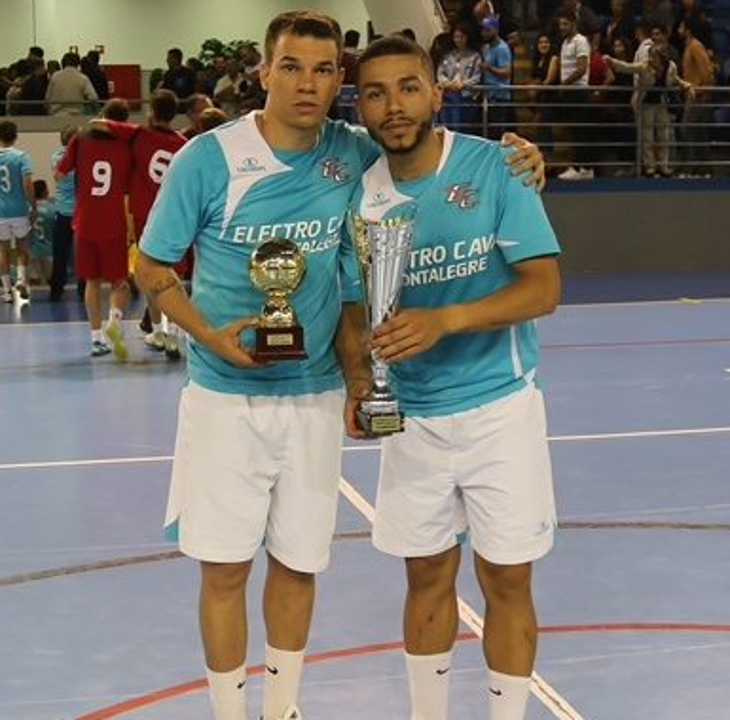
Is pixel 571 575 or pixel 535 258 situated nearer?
pixel 535 258

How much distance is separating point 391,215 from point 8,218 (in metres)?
12.4

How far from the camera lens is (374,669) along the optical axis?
16.1ft

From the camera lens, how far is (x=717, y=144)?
18192 millimetres

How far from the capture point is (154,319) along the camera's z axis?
1222cm

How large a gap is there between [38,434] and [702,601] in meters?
4.37

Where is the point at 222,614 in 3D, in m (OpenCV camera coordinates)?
(-0.36, 0.64, 4.02)

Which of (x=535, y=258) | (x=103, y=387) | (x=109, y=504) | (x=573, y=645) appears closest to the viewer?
(x=535, y=258)

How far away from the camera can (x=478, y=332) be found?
150 inches

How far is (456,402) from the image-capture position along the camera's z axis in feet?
12.6

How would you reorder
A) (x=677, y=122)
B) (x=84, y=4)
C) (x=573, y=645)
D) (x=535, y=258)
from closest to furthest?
(x=535, y=258) < (x=573, y=645) < (x=677, y=122) < (x=84, y=4)

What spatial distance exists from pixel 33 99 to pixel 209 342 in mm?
17483

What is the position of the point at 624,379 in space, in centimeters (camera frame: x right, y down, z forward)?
(169, 13, 1034)

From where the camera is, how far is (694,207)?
1880 centimetres

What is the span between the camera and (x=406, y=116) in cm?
373

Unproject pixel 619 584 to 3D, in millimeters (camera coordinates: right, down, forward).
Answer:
(911, 805, 5748)

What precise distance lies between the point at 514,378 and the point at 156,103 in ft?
25.0

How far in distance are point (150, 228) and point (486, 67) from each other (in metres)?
14.1

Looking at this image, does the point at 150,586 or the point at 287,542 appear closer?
the point at 287,542

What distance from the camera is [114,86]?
25409 mm

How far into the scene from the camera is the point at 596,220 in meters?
18.4

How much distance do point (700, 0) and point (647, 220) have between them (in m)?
4.94

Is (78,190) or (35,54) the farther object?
(35,54)
